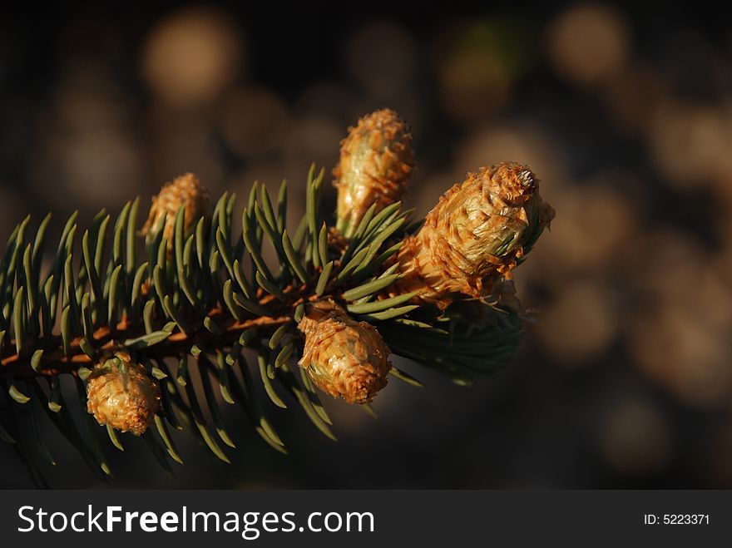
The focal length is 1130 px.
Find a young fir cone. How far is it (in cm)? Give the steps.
Position in the image: (474, 235)
Endpoints: (393, 293), (536, 179)
Size in the image = sqrt((536 - 393)^2 + (293 - 179)^2) = 183 px
Actual size: about 2.4 cm
Depth = focal length * actual size / size in the image = 1130 * 2.4 / 183 = 14.8 cm
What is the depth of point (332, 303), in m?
0.159
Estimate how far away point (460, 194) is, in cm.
14.8
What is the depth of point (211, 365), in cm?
16.5
